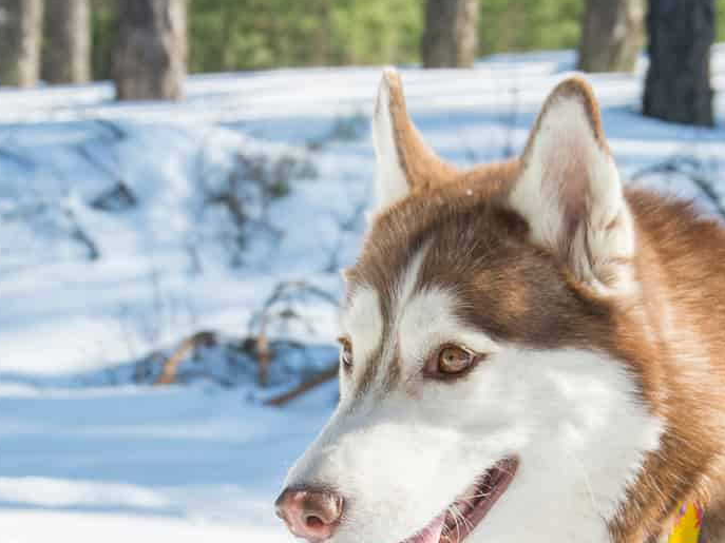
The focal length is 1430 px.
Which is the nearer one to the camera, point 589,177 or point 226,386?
point 589,177

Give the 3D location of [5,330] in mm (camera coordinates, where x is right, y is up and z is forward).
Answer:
(-1627, -279, 6783)

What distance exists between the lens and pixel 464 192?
81.7 inches

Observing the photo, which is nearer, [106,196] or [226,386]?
[226,386]

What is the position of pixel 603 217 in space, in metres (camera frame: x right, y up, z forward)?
(0.32, 0.07, 1.86)

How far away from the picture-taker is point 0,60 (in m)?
17.1

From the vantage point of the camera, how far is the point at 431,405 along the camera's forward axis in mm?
1824

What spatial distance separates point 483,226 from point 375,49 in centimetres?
1724

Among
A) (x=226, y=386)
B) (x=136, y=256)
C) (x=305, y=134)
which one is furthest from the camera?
(x=305, y=134)

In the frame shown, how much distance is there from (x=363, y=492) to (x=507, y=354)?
0.27m

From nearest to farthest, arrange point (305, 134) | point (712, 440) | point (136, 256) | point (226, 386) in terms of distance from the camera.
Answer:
point (712, 440)
point (226, 386)
point (136, 256)
point (305, 134)

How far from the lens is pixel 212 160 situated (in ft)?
26.4

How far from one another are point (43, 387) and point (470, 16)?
27.1 feet

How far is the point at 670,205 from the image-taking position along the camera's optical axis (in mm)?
2111

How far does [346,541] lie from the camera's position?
68.3 inches

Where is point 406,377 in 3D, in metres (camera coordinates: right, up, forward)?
(0.06, -0.14, 1.88)

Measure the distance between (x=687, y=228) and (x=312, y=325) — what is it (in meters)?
4.45

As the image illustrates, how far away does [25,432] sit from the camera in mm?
5564

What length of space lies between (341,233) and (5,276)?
1674mm

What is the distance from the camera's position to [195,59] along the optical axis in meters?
20.5

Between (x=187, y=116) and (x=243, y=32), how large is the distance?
1022 cm

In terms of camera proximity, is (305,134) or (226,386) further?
(305,134)

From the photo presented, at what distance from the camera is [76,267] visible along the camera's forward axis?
24.0 ft
